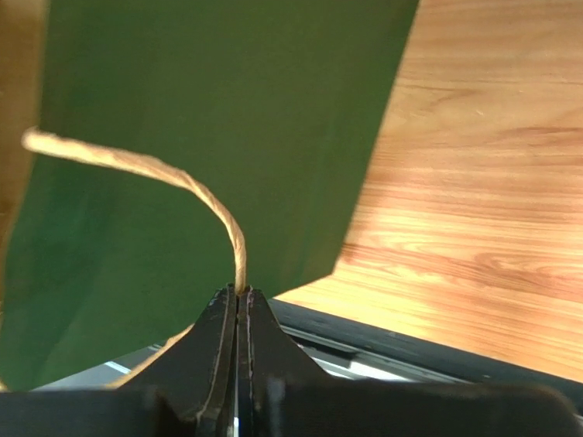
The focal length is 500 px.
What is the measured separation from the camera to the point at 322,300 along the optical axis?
44.0 centimetres

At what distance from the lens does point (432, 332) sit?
0.40 meters

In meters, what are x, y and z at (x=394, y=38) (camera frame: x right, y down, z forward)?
(0.065, -0.115, 0.334)

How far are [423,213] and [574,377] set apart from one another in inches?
5.84

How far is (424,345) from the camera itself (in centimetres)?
40.7

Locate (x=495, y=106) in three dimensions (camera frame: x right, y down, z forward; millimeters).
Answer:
(126, -70, 330)

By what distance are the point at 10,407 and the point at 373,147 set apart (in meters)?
0.36

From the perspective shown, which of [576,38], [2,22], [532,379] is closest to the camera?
[2,22]

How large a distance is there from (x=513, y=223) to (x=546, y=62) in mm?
101

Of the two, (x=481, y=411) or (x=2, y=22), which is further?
(x=2, y=22)

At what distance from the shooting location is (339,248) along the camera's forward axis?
41.0 centimetres

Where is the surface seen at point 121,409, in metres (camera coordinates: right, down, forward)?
(-0.011, 0.013, 0.032)

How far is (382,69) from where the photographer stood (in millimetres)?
342

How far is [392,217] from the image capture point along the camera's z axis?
1.265 feet

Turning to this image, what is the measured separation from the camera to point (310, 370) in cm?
8.6

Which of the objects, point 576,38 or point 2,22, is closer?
point 2,22

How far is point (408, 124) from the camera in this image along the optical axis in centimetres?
36.0

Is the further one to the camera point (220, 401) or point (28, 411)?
point (220, 401)

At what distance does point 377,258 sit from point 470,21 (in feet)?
0.58

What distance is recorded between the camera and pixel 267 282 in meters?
0.34

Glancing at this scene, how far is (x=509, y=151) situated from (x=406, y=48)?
9.5 centimetres

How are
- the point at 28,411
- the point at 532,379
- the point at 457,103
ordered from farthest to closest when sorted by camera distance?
the point at 532,379, the point at 457,103, the point at 28,411
